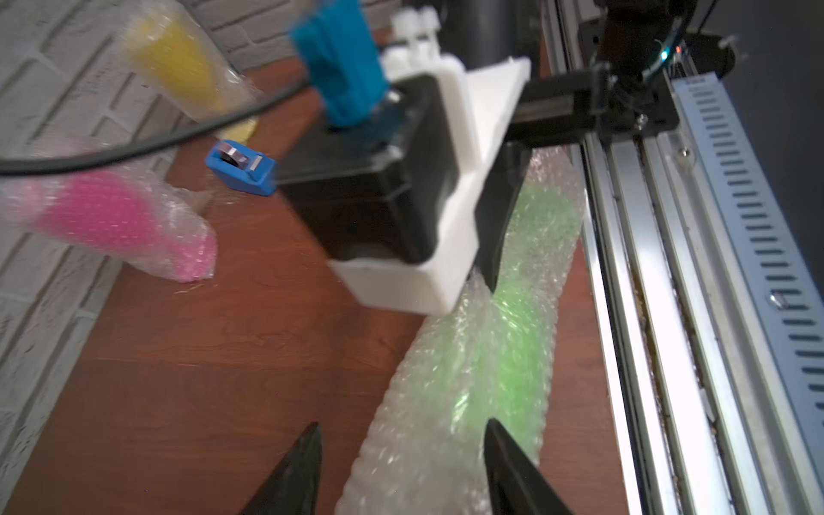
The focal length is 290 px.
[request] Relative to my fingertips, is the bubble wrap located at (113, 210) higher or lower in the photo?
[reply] higher
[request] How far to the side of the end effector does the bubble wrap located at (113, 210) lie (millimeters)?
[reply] left by 334 mm
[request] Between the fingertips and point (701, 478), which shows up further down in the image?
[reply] point (701, 478)
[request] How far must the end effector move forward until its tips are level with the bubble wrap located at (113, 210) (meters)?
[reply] 0.26 m
